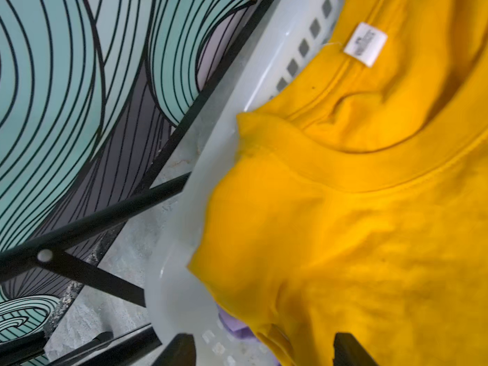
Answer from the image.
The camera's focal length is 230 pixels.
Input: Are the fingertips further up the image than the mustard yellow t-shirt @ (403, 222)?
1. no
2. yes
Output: 1.
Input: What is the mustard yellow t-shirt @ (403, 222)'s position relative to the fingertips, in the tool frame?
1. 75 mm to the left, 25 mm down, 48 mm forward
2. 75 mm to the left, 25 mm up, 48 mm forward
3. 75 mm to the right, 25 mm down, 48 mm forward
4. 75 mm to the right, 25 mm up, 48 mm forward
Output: 4.
